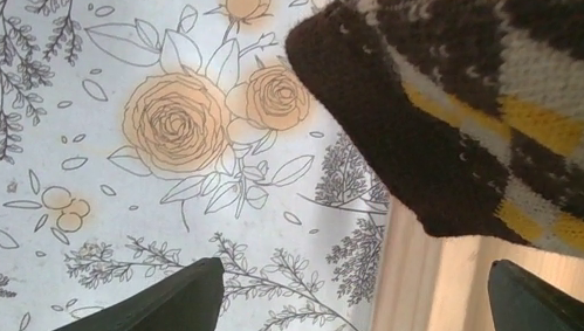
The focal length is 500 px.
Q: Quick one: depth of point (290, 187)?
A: I'd say 21.7 centimetres.
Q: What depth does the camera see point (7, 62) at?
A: 19.2 centimetres.
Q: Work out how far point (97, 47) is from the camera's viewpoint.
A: Point (97, 47) sits about 19.8 centimetres away.
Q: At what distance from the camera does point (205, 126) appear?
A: I'd estimate 20.8 centimetres.
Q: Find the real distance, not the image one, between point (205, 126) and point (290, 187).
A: That's roughly 4.2 centimetres.
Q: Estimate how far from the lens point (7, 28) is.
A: Its depth is about 19.2 centimetres.
